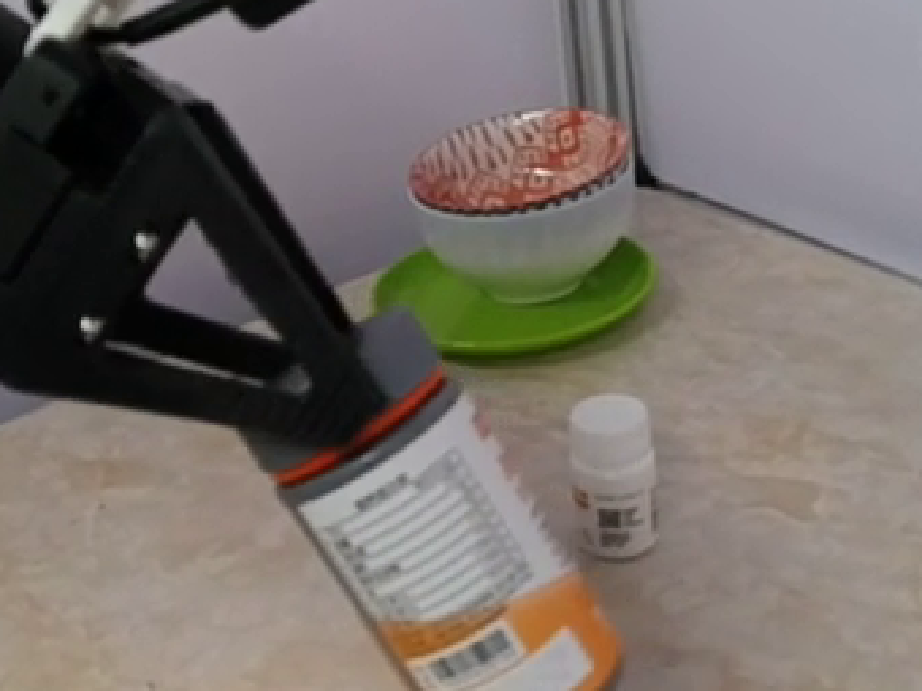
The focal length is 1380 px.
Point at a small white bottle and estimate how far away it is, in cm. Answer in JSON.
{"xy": [614, 472], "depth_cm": 51.6}
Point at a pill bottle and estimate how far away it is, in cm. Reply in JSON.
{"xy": [489, 619], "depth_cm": 32.2}
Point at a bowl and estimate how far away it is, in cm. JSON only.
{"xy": [519, 166], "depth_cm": 76.7}
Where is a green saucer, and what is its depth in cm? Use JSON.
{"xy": [465, 321], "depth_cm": 72.6}
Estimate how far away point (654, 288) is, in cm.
73.5
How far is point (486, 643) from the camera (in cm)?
32.3
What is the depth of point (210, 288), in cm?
81.1
